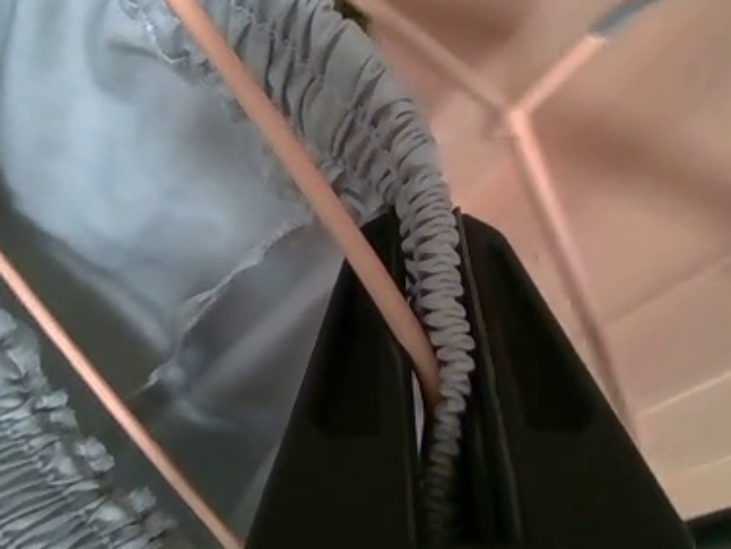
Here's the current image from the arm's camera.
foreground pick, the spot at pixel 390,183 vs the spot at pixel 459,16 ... spot at pixel 390,183
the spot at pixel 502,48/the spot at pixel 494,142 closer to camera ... spot at pixel 502,48
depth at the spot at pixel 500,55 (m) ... 0.35
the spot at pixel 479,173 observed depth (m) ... 0.44
